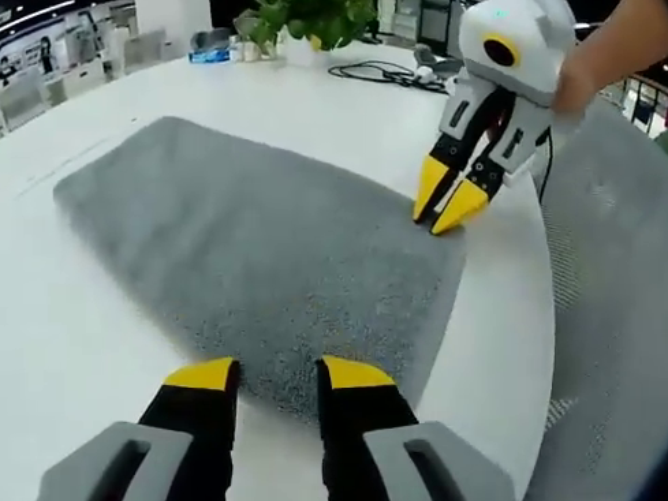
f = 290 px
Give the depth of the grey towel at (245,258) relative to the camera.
180 mm.

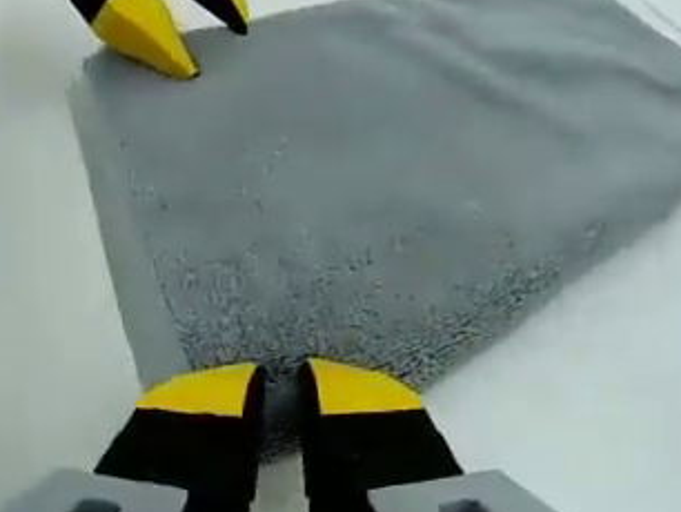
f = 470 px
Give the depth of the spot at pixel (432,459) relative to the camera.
80 mm.

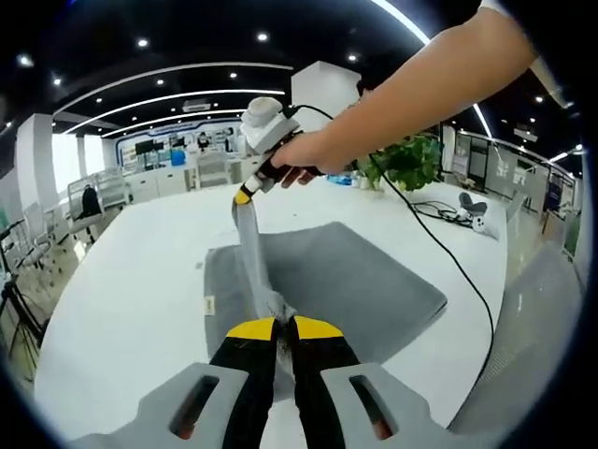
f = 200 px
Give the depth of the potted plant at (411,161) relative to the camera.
682 mm.

